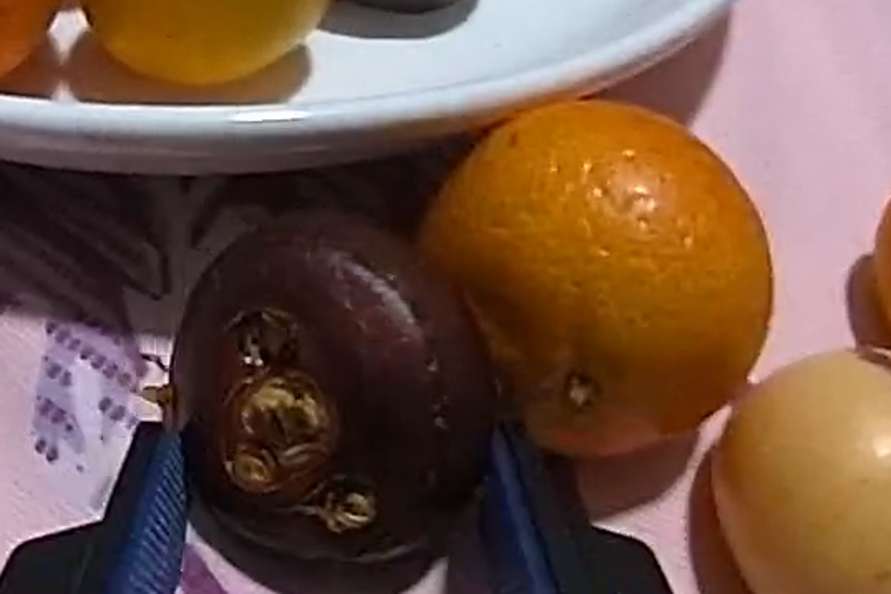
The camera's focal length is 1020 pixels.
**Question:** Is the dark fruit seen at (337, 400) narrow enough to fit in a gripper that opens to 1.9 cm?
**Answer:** No

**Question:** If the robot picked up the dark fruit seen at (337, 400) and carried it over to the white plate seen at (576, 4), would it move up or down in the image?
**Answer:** Up

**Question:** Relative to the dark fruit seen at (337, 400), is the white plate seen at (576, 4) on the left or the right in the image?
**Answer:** Right

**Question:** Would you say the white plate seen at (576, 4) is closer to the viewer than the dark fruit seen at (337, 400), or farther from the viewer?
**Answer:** Farther

